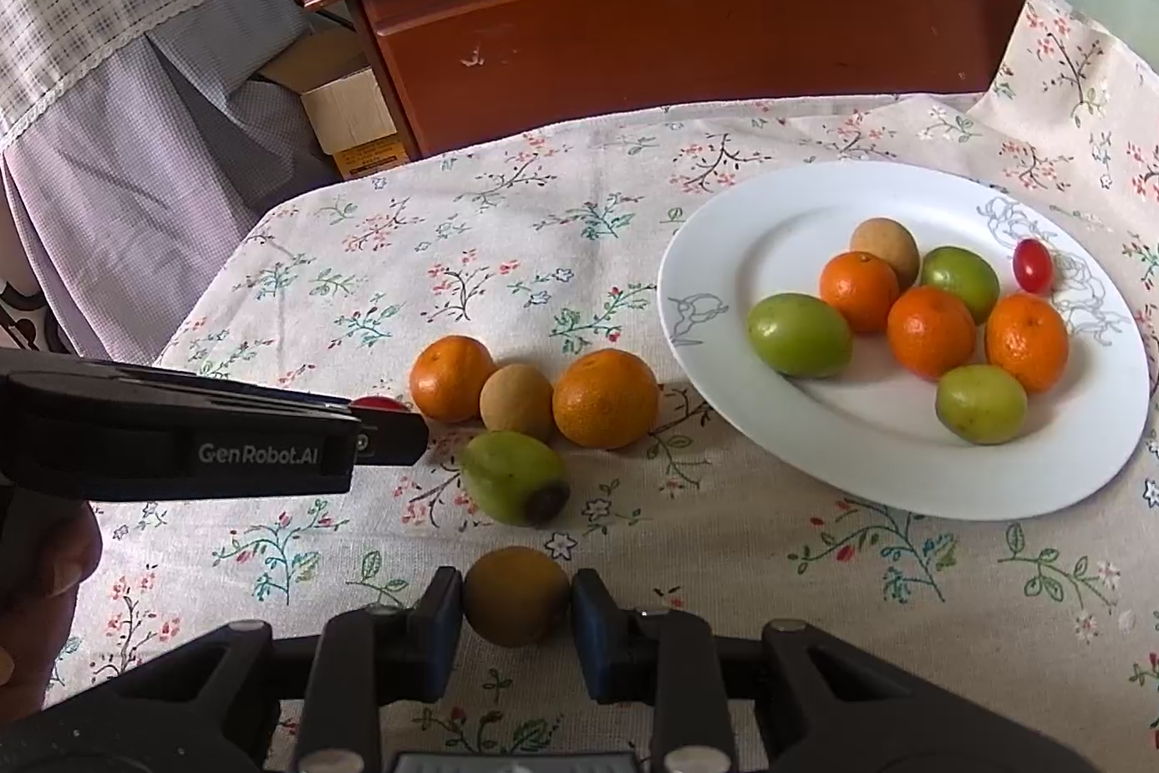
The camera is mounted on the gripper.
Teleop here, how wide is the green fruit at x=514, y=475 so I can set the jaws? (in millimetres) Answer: My estimate is 31 mm.
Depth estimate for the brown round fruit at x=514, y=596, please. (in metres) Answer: About 0.134 m from the camera.
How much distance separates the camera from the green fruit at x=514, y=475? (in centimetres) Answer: About 18.0 cm.
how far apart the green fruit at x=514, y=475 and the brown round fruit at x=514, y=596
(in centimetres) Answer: The distance is about 5.2 cm.
